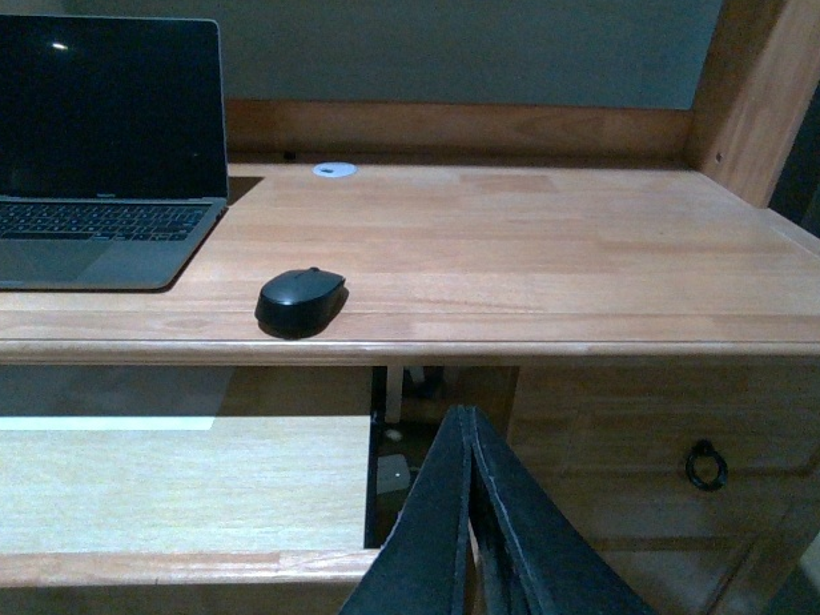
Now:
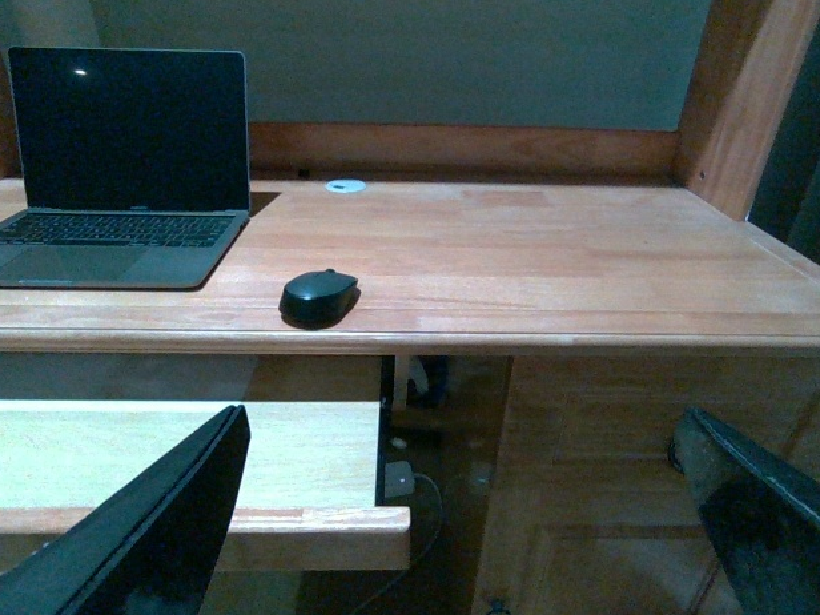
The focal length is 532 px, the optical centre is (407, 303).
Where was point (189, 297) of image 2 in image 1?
[155, 300]
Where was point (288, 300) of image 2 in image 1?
[265, 305]
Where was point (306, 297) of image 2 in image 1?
[286, 302]
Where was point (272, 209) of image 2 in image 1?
[253, 196]
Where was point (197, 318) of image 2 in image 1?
[163, 326]
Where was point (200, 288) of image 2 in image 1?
[168, 289]
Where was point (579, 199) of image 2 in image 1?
[587, 183]
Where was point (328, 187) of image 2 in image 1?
[315, 170]
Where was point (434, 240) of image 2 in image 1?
[430, 231]
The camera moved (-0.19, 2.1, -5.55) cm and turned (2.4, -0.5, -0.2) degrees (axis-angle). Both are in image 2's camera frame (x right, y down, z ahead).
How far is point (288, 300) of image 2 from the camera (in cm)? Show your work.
In image 1: (265, 305)
Lens distortion: small
With the camera's turn undone = (265, 305) rotated by (-2.4, 0.5, 0.2) degrees = (270, 327)
Disparity in y = 327 - 300 = 27 px
Pixels from centre = 327 - 303 = 24 px
Depth = (focal length * move down - pixels from centre * move ahead) / disparity = (532 * 2.1 - 24 * (-5.55)) / 27 = (1117.2 - (-133.2)) / 27 = 1250.4 / 27 = 46.3 cm
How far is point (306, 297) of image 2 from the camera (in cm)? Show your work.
In image 1: (286, 302)
Lens distortion: small
With the camera's turn undone = (286, 302) rotated by (-2.4, 0.5, 0.2) degrees = (291, 324)
Disparity in y = 324 - 297 = 27 px
Pixels from centre = 324 - 303 = 21 px
Depth = (focal length * move down - pixels from centre * move ahead) / disparity = (532 * 2.1 - 21 * (-5.55)) / 27 = (1117.2 - (-116.55)) / 27 = 1233.75 / 27 = 45.7 cm
